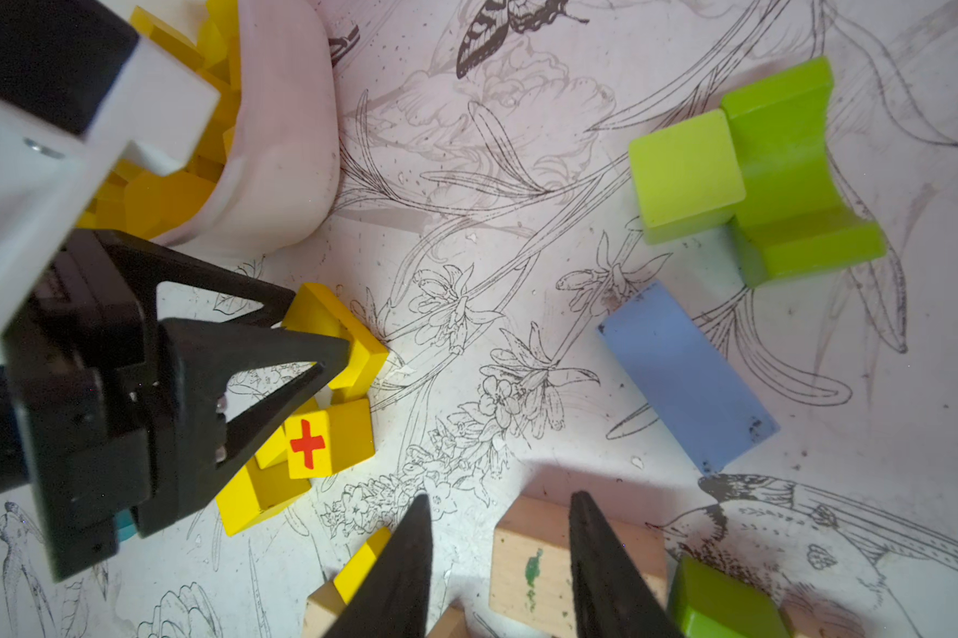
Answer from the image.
Q1. Suppose the image is rotated so its left edge becomes the top edge. Would the tan block at pixel (534, 557) be below or above the red-cross cube at pixel (308, 443)?
A: above
B: below
A1. B

Q2. If the blue bar at pixel (687, 377) were exchanged with the red-cross cube at pixel (308, 443), would the blue bar at pixel (687, 377) have to travel rightward in the camera's view?
A: no
B: yes
A2. A

Q3. If the photo were read like a map with north at the top, which of the tan block at pixel (534, 557) or the red-cross cube at pixel (308, 443) would be further north?
A: the red-cross cube
B: the tan block
A3. A

Q4. With the origin at the tan block at pixel (534, 557) and x increasing to the left in the image, is the blue bar at pixel (687, 377)'s x coordinate positive or negative?
A: positive
B: negative
A4. B

